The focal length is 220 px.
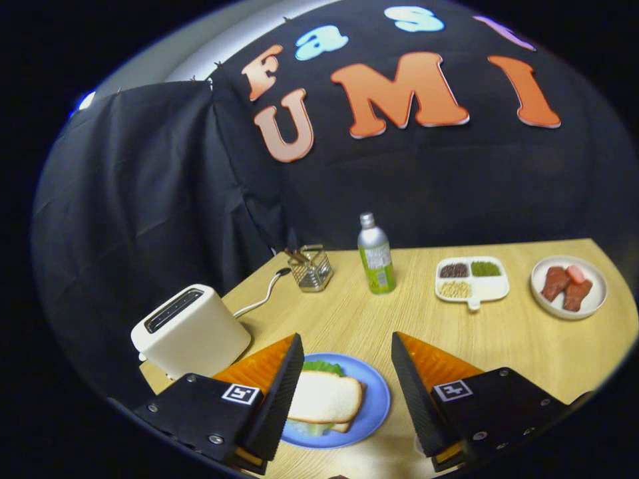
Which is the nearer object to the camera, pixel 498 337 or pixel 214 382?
pixel 214 382

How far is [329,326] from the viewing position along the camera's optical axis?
16.56 inches

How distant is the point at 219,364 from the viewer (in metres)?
0.325

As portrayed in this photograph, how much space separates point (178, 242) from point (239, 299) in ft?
1.685

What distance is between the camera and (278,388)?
7.5cm

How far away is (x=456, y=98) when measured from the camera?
381 mm

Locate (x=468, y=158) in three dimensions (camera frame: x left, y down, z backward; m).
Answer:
(-0.398, -0.267, -0.459)

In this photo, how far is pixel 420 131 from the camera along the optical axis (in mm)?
500

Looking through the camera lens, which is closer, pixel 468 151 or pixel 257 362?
pixel 257 362

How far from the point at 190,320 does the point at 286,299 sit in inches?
11.93

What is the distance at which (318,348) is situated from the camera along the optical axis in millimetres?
370

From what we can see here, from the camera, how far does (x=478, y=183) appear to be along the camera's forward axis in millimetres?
473

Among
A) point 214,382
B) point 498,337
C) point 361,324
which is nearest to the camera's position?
point 214,382

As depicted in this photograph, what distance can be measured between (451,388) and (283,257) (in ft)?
2.749

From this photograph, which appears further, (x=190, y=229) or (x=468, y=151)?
(x=190, y=229)

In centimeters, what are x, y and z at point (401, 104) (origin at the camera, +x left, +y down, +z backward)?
(-21.9, -45.7, -48.3)

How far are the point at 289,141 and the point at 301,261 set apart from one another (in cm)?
60.0

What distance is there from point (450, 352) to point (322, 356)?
0.208 metres

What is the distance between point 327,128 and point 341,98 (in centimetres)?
14.0

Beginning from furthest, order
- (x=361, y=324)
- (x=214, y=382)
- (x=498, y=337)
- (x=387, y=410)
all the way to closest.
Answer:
(x=361, y=324)
(x=498, y=337)
(x=387, y=410)
(x=214, y=382)

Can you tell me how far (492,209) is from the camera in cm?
47.8

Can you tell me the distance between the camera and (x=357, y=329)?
1.271 feet

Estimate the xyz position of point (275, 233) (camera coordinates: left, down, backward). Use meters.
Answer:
(0.239, -0.036, -1.159)
